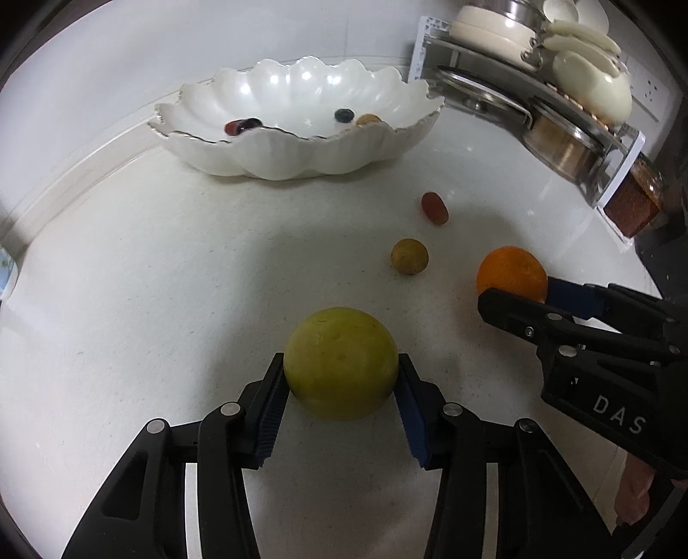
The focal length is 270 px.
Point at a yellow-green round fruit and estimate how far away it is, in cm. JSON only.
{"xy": [340, 356], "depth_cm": 8.8}
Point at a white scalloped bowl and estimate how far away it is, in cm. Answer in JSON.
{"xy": [299, 140], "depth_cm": 13.2}
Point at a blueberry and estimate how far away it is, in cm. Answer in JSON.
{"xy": [342, 115], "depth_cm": 24.9}
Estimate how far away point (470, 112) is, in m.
0.374
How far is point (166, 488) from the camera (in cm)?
4.3
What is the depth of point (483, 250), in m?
0.183
